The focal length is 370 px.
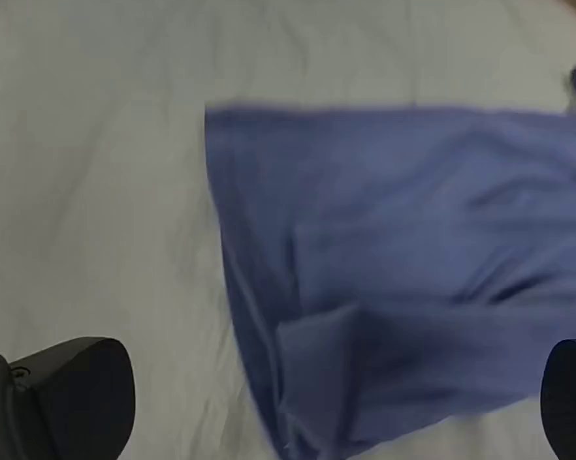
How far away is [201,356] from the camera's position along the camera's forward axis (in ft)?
0.659

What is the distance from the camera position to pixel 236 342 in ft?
0.677

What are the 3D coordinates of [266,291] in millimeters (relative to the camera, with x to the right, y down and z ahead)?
(-13, 36, 216)

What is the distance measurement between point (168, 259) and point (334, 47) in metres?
0.275

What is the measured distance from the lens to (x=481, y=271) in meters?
0.232

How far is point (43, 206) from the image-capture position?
0.231 metres

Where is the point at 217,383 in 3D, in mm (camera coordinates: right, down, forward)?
(-40, 85, 195)

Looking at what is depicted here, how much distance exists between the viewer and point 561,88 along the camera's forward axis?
0.388m

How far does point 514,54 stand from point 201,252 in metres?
0.491

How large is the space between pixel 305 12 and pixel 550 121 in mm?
316

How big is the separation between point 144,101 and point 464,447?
0.343 meters

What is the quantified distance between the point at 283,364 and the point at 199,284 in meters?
0.069

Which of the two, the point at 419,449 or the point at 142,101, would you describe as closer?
the point at 419,449

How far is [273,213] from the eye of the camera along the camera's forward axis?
24.3 centimetres

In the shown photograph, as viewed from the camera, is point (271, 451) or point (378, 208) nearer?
point (271, 451)

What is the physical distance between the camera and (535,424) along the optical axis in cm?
18.6

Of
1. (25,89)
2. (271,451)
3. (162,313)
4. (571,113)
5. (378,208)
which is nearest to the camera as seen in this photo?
(271,451)

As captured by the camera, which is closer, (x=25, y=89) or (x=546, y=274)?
(x=546, y=274)

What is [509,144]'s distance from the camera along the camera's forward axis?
29.1 centimetres

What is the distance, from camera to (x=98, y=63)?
0.311 m

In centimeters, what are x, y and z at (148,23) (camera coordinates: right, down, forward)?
(-16.2, -21.8, 35.0)

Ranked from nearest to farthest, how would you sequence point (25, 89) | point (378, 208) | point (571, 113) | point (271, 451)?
point (271, 451), point (378, 208), point (25, 89), point (571, 113)

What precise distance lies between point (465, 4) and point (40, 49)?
2.040 feet
